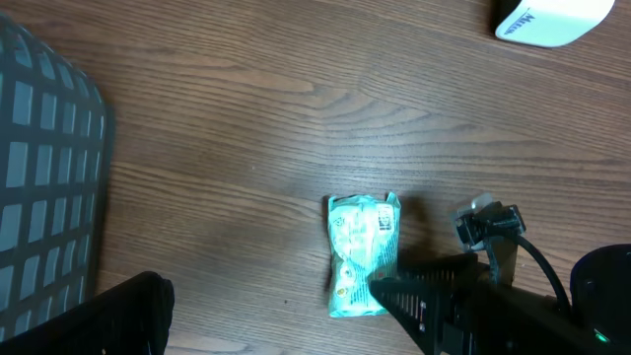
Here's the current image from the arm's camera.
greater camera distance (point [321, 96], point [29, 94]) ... Point [321, 96].
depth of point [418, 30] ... 35 centimeters.
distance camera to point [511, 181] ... 36 centimeters.
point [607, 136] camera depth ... 37 centimeters.
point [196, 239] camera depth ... 33 centimeters.
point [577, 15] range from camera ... 30 centimeters.
